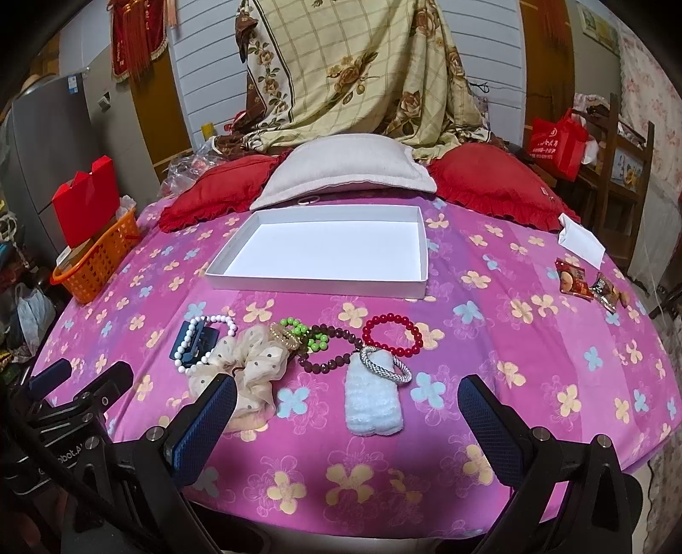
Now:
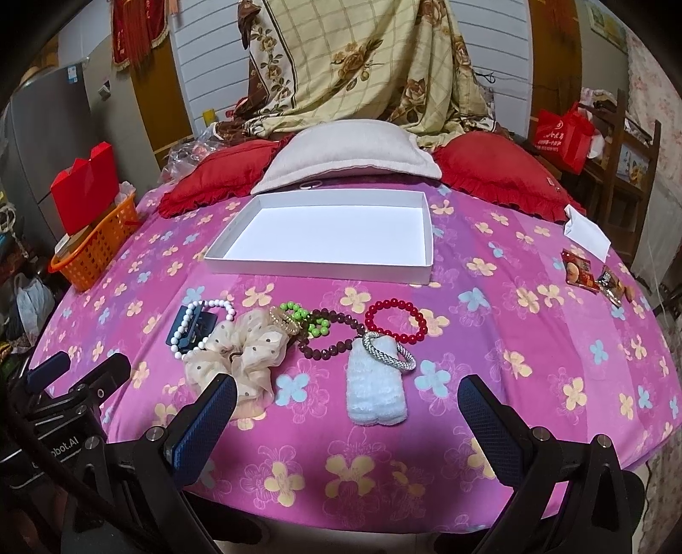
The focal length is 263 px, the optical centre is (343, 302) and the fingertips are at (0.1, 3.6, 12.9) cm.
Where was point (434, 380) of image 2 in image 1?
[430, 392]
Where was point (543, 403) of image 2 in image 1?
[537, 411]
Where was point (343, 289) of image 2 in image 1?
[341, 305]
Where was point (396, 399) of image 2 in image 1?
[392, 410]
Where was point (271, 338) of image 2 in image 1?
[272, 353]
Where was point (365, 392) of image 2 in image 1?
[362, 404]
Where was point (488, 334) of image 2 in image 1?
[482, 346]
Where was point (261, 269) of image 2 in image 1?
[261, 285]
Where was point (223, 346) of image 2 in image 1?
[226, 361]
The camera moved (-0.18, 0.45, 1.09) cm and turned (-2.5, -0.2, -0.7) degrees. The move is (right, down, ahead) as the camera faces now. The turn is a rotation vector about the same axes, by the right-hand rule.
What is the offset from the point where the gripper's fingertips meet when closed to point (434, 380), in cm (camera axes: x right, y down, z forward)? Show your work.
Same point in image 1: (430, 392)
Lens distortion: small
Without the rotation = (430, 392) rotated by (2.5, 0.2, 0.7) degrees = (429, 380)
Disparity in x = 429 − 434 = -5 px, too small to triangulate
Depth ≈ 23.8 cm
Right of the camera ≈ 8.9 cm
Down from the camera ≈ 7.6 cm
Offset = (right, down, depth) − fingertips = (8.9, 7.6, 23.8) − (0.1, 3.6, 12.9) = (8.8, 4.0, 10.9) cm
Would the fingertips close on that exact spot? no
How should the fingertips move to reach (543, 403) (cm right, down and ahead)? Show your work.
Same point in image 1: (537, 411)
Lens distortion: too large to triangulate
Depth ≈ 19.7 cm
Right of the camera ≈ 20.5 cm
Down from the camera ≈ 10.3 cm
Offset = (right, down, depth) − fingertips = (20.5, 10.3, 19.7) − (0.1, 3.6, 12.9) = (20.4, 6.7, 6.8) cm
Would the fingertips close on that exact spot? no
